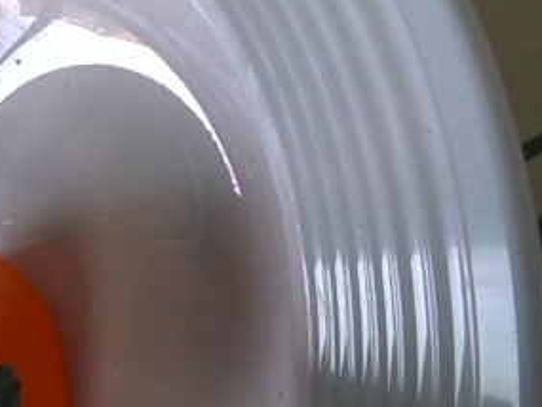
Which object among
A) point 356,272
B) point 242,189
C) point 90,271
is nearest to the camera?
point 356,272

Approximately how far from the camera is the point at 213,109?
131mm

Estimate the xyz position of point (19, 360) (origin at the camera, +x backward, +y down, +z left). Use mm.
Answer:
(-134, 29, 46)

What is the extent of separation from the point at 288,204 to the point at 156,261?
0.049 m

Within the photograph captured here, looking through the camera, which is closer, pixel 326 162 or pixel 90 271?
pixel 326 162

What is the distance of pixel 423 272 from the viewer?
8.4 centimetres

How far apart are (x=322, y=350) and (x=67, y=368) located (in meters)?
0.073

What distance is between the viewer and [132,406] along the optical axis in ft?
0.468

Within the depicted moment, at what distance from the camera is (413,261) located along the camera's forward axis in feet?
0.280

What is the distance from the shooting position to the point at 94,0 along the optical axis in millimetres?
142

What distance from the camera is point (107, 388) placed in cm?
14.6

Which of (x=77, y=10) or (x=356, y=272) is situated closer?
(x=356, y=272)

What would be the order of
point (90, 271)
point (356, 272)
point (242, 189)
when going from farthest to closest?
point (90, 271) → point (242, 189) → point (356, 272)

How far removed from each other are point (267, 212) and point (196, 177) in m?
0.018

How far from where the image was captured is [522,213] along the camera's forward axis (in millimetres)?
76

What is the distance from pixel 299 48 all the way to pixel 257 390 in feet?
0.194

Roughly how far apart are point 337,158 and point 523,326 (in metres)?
0.029

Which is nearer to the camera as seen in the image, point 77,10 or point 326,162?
point 326,162

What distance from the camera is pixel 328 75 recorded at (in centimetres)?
9.3

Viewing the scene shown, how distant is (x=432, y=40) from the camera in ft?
0.268

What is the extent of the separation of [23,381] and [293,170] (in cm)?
7.0

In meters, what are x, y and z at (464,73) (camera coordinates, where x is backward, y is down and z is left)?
(-0.079, -0.013, -0.019)

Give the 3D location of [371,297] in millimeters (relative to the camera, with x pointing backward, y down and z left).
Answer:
(-90, 11, -11)
